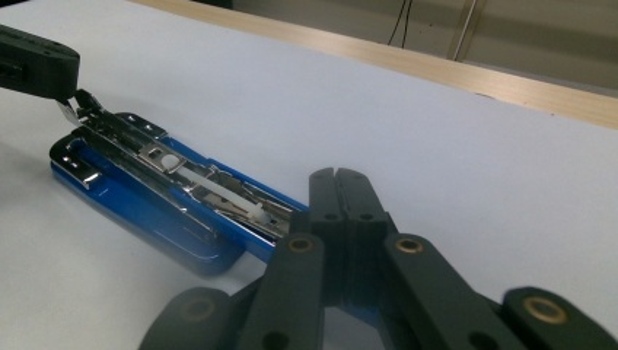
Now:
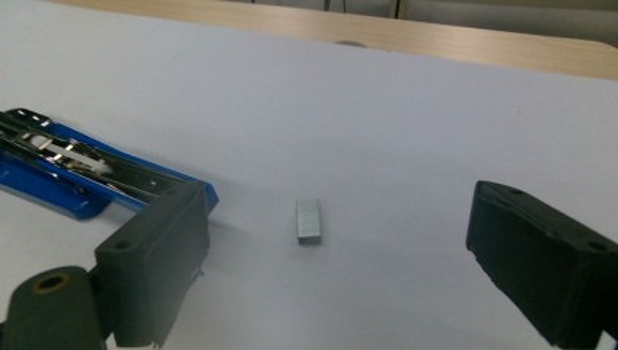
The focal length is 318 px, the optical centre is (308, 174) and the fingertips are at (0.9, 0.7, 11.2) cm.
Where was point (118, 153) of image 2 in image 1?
[280, 197]
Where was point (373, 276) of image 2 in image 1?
out of view
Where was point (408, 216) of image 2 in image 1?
out of view
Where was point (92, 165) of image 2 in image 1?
[247, 209]
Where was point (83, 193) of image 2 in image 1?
[216, 239]
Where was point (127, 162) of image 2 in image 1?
[290, 209]
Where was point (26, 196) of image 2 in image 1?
[132, 227]
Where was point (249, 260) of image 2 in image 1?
out of view
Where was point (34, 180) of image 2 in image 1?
[145, 208]
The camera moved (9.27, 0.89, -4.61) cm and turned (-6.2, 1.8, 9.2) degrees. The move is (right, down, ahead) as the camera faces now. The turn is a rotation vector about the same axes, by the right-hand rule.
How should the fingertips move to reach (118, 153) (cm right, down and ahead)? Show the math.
In image 1: (280, 197)
Lens distortion: small
Without the rotation = (280, 197) rotated by (6.2, -1.8, -9.2) degrees = (271, 168)
Disparity in x = 271 - 118 = 153 px
Pixels from centre = 271 - 308 = -37 px
Depth = (focal length * move right - pixels from centre * move ahead) / disparity = (318 * 9.27 - (-37) * (-4.61)) / 153 = (2947.86 - 170.57) / 153 = 2777.29 / 153 = 18.2 cm
Right of the camera = (x - centre x) * depth / focal length = (118 - 308) * 18.2 / 318 = -10.9 cm
Down from the camera = (y - centre y) * depth / focal length = (153 - 174) * 18.2 / 318 = -1.2 cm
Offset = (right, down, depth) - fingertips = (-10.9, -1.2, 18.2) - (0.9, 0.7, 11.2) = (-11.8, -1.9, 7.0) cm
If I closed now, would that point be between the fingertips? no
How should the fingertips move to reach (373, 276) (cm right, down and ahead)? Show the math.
In image 1: out of view, so can't triangulate
Estimated depth ~ 15.8 cm
Right of the camera = (x - centre x) * depth / focal length = (373 - 308) * 15.8 / 318 = 3.2 cm
Down from the camera = (y - centre y) * depth / focal length = (276 - 174) * 15.8 / 318 = 5.1 cm
Offset = (right, down, depth) - fingertips = (3.2, 5.1, 15.8) - (0.9, 0.7, 11.2) = (2.3, 4.4, 4.6) cm
If I closed now, would that point be between the fingertips? no
